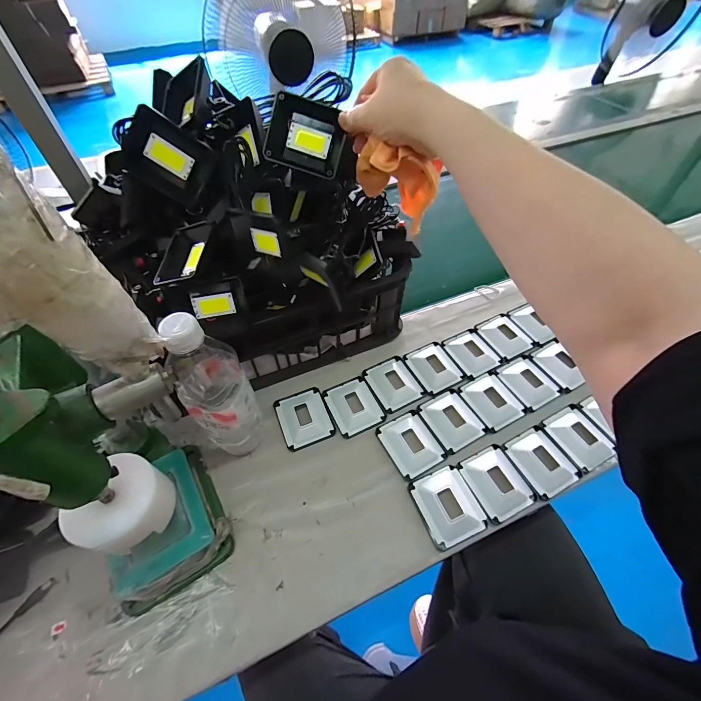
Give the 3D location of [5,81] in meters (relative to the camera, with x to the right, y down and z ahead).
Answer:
(-0.500, -0.390, 0.511)

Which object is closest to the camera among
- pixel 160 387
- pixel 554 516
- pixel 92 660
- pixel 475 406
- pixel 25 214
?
pixel 25 214

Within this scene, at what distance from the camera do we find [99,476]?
0.280 meters

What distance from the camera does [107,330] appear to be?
0.225 meters

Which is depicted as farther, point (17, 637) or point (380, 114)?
point (17, 637)

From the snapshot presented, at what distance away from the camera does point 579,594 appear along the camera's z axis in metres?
0.492

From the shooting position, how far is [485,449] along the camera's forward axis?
1.528ft

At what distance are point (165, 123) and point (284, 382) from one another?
338mm

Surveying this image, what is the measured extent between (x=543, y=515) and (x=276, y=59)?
120.9 cm

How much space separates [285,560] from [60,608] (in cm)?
23.6

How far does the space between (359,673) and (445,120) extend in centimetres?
65.0

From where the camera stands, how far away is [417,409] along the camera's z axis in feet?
1.633

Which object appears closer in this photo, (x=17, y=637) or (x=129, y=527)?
(x=129, y=527)

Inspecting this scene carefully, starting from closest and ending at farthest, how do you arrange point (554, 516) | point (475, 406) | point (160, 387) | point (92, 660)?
point (160, 387), point (92, 660), point (475, 406), point (554, 516)

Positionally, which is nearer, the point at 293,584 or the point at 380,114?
the point at 380,114

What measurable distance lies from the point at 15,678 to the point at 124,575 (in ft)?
0.444

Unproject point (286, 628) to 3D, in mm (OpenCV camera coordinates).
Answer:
(-65, 282, 359)

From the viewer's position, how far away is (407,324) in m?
0.601

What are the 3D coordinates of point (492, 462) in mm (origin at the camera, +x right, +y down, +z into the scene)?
(181, 143, 449)

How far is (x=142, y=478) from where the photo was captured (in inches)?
12.75

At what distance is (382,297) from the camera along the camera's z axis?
0.496 meters

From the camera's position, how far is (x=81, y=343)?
0.222 m

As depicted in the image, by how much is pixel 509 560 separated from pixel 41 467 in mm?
589
